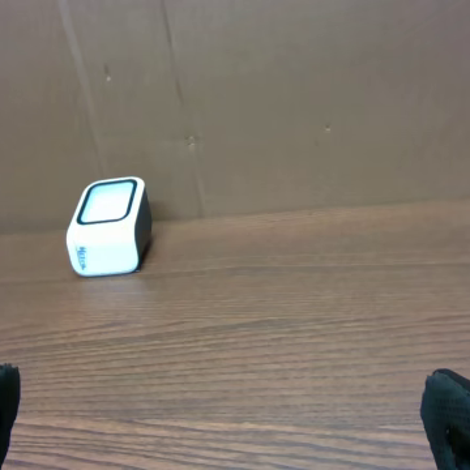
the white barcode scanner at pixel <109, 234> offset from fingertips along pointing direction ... 0.389 metres
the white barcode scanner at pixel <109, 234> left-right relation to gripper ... left
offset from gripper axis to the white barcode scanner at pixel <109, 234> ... left: 0.139 metres; down: 0.141 metres
